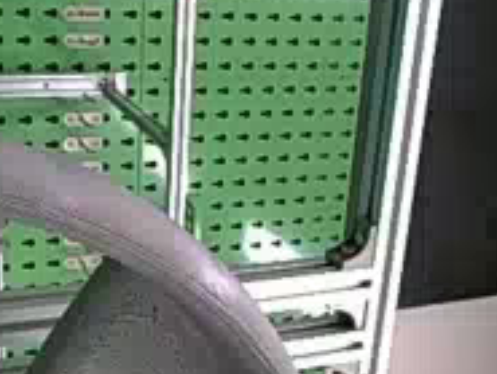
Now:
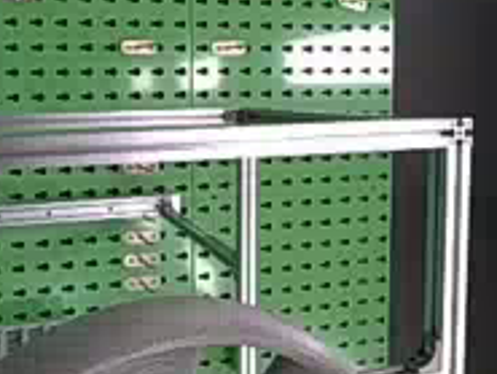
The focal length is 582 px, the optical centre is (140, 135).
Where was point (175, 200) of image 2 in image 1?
[121, 79]
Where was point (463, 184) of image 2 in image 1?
[432, 12]
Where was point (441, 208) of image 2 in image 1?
[398, 46]
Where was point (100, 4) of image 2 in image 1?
out of view
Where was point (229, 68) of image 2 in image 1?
out of view
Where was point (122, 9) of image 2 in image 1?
out of view
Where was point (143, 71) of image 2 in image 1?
out of view
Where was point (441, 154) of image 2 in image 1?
out of view
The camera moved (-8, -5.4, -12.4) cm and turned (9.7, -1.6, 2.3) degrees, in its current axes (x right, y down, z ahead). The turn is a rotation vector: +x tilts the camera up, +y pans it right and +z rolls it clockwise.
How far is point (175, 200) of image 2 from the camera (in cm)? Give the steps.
Match in image 1: (121, 79)
Lens distortion: small
With the camera's turn undone = (121, 79) rotated by (-9.7, 1.6, -2.3) degrees = (137, 178)
Parallax in x = 137 - 175 = -38 px
Pixels from centre = 137 - 140 = -3 px
Depth = (focal length * move right - pixels from centre * move ahead) / parallax = (582 * (-8) - (-3) * (-12.4)) / (-38) = (-4656 - 37.2) / (-38) = -4693.2 / (-38) = 123.5 cm
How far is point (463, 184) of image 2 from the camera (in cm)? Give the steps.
Match in image 1: (432, 12)
Lens distortion: small
With the camera's turn undone = (432, 12) rotated by (-9.7, 1.6, -2.3) degrees = (443, 100)
Parallax in y = 100 - 184 = -84 px
Pixels from centre = 100 - 135 = -35 px
Depth = (focal length * move down - pixels from centre * move ahead) / parallax = (582 * (-5.4) - (-35) * (-12.4)) / (-84) = (-3142.8 - 434) / (-84) = -3576.8 / (-84) = 42.6 cm
